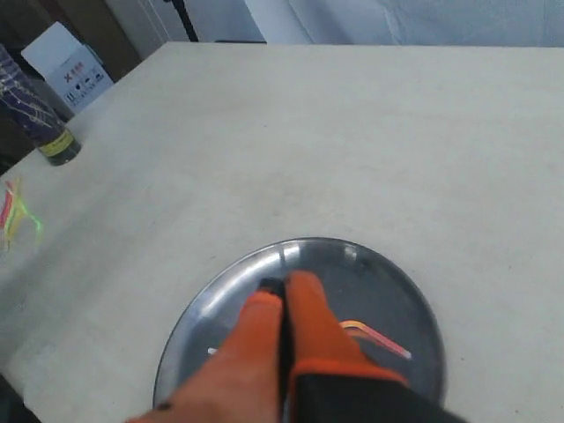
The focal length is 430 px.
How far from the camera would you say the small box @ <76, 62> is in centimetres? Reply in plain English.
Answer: The z-distance from the camera to the small box @ <76, 62> is 156.5 cm.
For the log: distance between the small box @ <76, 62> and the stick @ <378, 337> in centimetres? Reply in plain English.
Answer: In the real scene, the small box @ <76, 62> and the stick @ <378, 337> are separated by 155.2 cm, point to point.
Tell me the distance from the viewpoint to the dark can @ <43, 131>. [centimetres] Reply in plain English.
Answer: The z-distance from the camera to the dark can @ <43, 131> is 75.7 cm.
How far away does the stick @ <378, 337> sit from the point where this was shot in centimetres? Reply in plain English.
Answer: The distance between the lens and the stick @ <378, 337> is 38.8 cm.
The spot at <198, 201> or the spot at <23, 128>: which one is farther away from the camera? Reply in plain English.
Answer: Looking at the spot at <198, 201> and the spot at <23, 128>, the one further back is the spot at <23, 128>.
